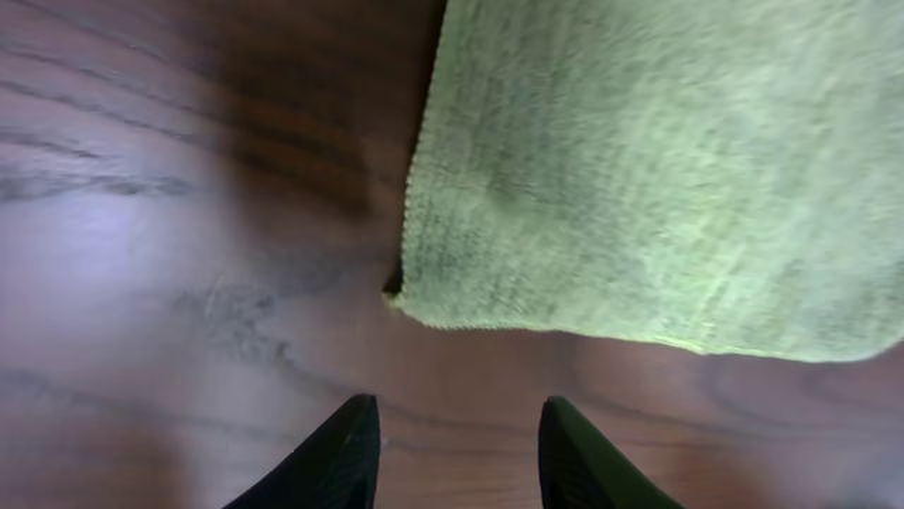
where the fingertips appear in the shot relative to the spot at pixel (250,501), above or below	above
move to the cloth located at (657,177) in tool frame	0.069 metres right, 0.027 metres up, 0.081 metres forward
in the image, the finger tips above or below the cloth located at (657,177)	below
